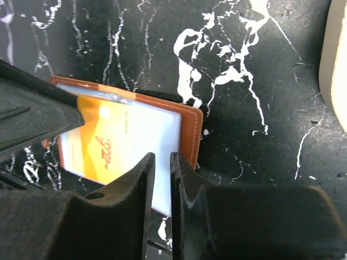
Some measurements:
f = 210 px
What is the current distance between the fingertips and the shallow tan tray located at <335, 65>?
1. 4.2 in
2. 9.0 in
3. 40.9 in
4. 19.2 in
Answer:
1. 4.2 in
